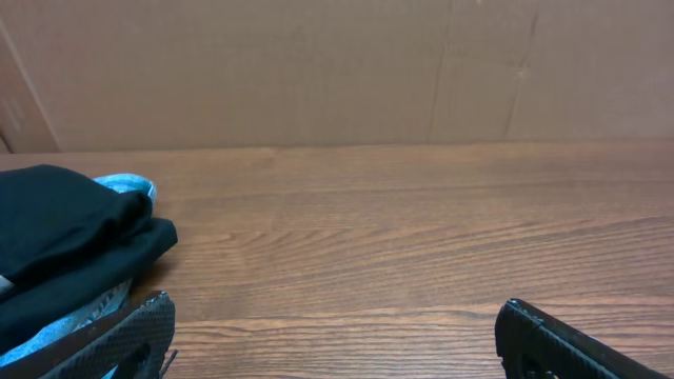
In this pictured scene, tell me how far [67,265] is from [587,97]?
77.1cm

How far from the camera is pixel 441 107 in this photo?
0.60 meters

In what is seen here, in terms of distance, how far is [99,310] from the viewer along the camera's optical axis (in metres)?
0.26

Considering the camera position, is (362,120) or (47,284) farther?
(362,120)

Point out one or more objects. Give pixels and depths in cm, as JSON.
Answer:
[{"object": "cardboard wall", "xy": [315, 73], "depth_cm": 55.4}]

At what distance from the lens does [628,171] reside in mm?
539

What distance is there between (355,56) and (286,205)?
10.63 inches

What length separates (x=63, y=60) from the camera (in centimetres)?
52.1

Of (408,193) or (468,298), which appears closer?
(468,298)

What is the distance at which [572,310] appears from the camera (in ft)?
0.99

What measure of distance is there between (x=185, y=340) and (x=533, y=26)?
2.092 ft

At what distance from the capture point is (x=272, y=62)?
0.54 metres

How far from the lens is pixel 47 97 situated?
548mm

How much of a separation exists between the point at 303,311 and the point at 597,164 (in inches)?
21.43

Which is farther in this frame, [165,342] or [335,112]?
[335,112]

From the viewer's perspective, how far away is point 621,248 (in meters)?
0.38

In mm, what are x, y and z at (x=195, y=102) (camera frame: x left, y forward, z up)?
(237, 566, 146)

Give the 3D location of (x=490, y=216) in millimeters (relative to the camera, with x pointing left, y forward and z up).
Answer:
(-190, 428, -32)
